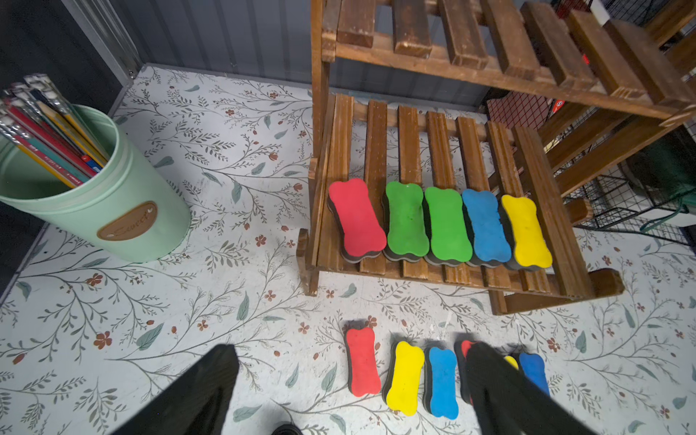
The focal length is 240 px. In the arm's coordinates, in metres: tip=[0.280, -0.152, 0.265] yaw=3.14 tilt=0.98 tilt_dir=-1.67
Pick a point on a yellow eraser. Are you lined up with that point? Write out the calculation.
Yellow eraser: pixel (402, 396)
Spot straight below the gripper: (320, 358)
Error right in the picture ≈ 0.099 m
Error up in the picture ≈ -0.039 m
Picture right, in the arm's axes = (cos(yaw), sin(yaw)) = (cos(3.14), sin(3.14)) = (-1.000, 0.002)
Picture up, in the arm's axes = (-sin(yaw), cos(yaw)) = (-0.002, -1.000)
Move = error right × picture right + error up × picture up = 0.099 × (-1.000, 0.002) + (-0.039) × (-0.002, -1.000) = (-0.099, 0.039) m
Target = tip + move = (0.280, -0.152) + (-0.099, 0.039) = (0.181, -0.113) m
Distance to move = √((-0.099)² + 0.039²) = 0.106 m
Lined up (within 0.02 m)? 0.106 ≥ 0.02, so no
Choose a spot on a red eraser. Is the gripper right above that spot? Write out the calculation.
Red eraser: pixel (365, 384)
Spot straight below the gripper: (320, 358)
Error right in the picture ≈ 0.054 m
Error up in the picture ≈ -0.027 m
Picture right, in the arm's axes = (cos(yaw), sin(yaw)) = (cos(3.14), sin(3.14)) = (-1.000, 0.002)
Picture up, in the arm's axes = (-sin(yaw), cos(yaw)) = (-0.002, -1.000)
Move = error right × picture right + error up × picture up = 0.054 × (-1.000, 0.002) + (-0.027) × (-0.002, -1.000) = (-0.054, 0.027) m
Target = tip + move = (0.280, -0.152) + (-0.054, 0.027) = (0.226, -0.125) m
Distance to move = √((-0.054)² + 0.027²) = 0.060 m
Lined up (within 0.02 m)? 0.060 ≥ 0.02, so no
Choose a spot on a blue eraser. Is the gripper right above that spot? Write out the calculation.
Blue eraser: pixel (440, 357)
Spot straight below the gripper: (320, 358)
Error right in the picture ≈ 0.154 m
Error up in the picture ≈ 0.000 m
Picture right, in the arm's axes = (cos(yaw), sin(yaw)) = (cos(3.14), sin(3.14)) = (-1.000, 0.002)
Picture up, in the arm's axes = (-sin(yaw), cos(yaw)) = (-0.002, -1.000)
Move = error right × picture right + error up × picture up = 0.154 × (-1.000, 0.002) + 0.000 × (-0.002, -1.000) = (-0.154, 0.000) m
Target = tip + move = (0.280, -0.152) + (-0.154, 0.000) = (0.126, -0.152) m
Distance to move = √((-0.154)² + 0.000²) = 0.154 m
Lined up (within 0.02 m)? 0.154 ≥ 0.02, so no
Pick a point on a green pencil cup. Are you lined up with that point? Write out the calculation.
Green pencil cup: pixel (124, 210)
Spot straight below the gripper: (320, 358)
Error right in the picture ≈ -0.214 m
Error up in the picture ≈ 0.126 m
Picture right, in the arm's axes = (cos(yaw), sin(yaw)) = (cos(3.14), sin(3.14)) = (-1.000, 0.002)
Picture up, in the arm's axes = (-sin(yaw), cos(yaw)) = (-0.002, -1.000)
Move = error right × picture right + error up × picture up = -0.214 × (-1.000, 0.002) + 0.126 × (-0.002, -1.000) = (0.214, -0.126) m
Target = tip + move = (0.280, -0.152) + (0.214, -0.126) = (0.494, -0.278) m
Distance to move = √(0.214² + (-0.126)²) = 0.248 m
Lined up (within 0.02 m)? 0.248 ≥ 0.02, so no
